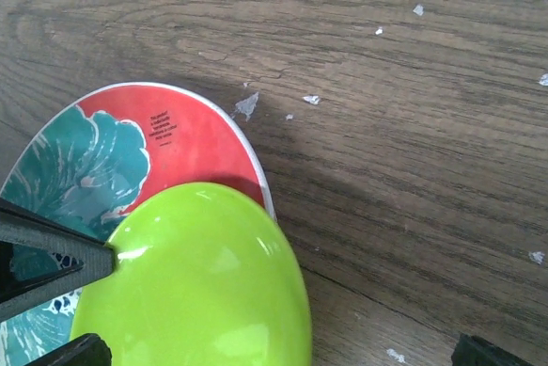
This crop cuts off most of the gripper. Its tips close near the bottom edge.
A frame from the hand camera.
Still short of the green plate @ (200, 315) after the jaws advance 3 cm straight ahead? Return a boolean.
True

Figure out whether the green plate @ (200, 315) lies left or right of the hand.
Left

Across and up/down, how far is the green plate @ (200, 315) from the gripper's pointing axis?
Left 4.0 cm, down 4.6 cm

